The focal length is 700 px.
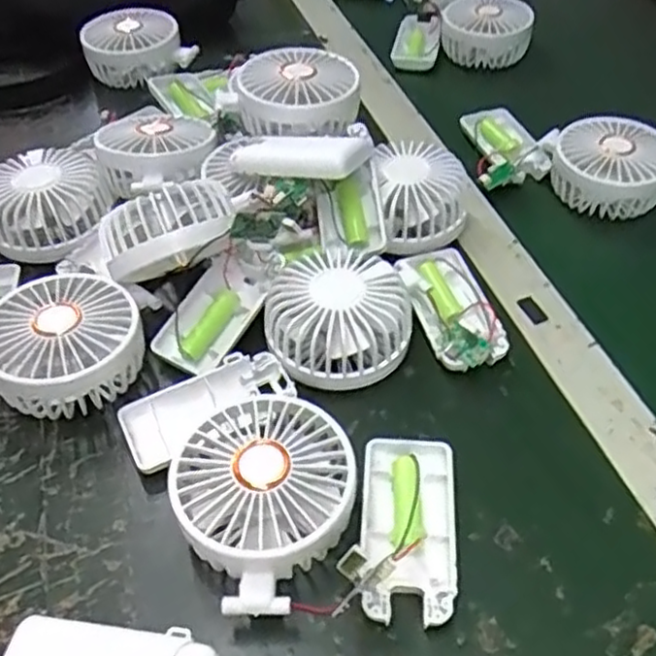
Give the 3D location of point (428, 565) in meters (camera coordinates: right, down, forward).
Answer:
(0.048, 0.114, 0.337)

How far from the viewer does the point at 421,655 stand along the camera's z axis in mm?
316

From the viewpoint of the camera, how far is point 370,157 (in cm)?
46.6

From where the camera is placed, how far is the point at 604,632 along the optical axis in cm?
32.2

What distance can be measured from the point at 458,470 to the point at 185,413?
0.155m

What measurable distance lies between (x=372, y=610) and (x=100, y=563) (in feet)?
0.445

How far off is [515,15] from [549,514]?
1.787ft

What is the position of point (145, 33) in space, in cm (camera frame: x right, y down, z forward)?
(-17.9, -28.9, 69.0)

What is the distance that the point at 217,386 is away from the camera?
1.347ft

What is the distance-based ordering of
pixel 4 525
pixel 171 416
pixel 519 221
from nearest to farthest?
pixel 4 525 → pixel 171 416 → pixel 519 221

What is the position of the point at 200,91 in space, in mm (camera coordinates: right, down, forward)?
(-114, -212, 629)

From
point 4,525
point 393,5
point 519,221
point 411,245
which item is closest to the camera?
point 4,525

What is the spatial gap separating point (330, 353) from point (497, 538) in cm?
13.1

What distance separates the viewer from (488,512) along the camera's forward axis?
1.184 ft

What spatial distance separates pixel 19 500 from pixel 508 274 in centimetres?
33.4

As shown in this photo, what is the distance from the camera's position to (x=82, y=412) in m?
0.403

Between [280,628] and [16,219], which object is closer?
[280,628]

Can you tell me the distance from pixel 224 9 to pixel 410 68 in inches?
8.97

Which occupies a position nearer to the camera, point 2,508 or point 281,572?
point 281,572

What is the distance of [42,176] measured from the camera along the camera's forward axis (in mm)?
507

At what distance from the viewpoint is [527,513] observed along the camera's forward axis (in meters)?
0.364

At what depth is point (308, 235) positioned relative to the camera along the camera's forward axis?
0.481 m

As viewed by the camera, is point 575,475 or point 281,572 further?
point 575,475
